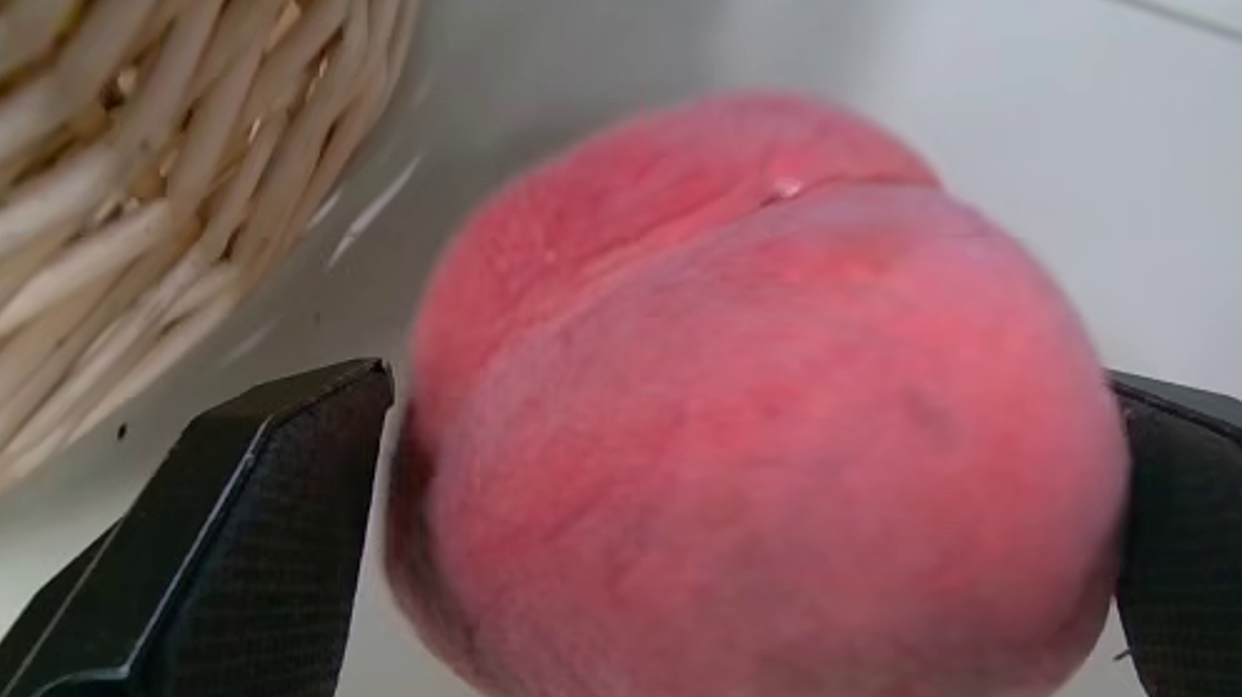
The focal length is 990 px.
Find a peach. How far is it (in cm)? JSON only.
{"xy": [753, 433], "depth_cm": 7.0}
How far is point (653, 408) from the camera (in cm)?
7.3
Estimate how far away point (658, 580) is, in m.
0.071
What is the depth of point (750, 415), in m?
0.071
